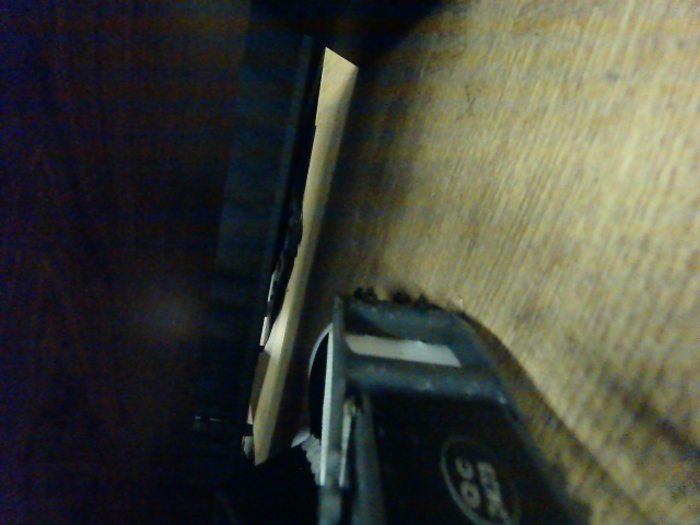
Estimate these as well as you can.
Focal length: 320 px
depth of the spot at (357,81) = 235 mm
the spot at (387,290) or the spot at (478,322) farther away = the spot at (387,290)
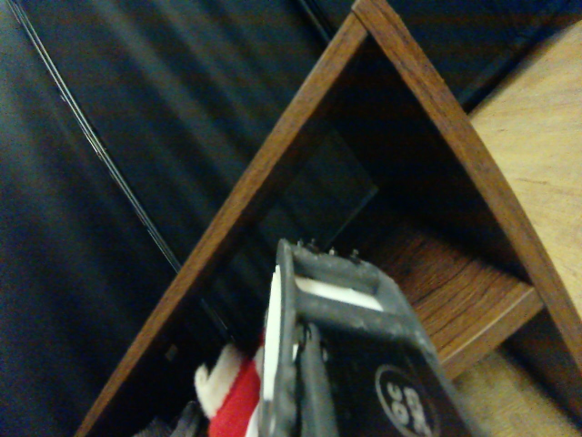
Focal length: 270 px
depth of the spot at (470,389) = 268 mm
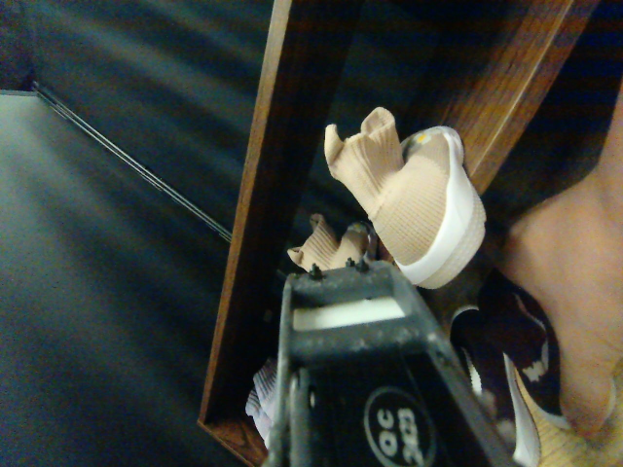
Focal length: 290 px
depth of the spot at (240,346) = 360 mm
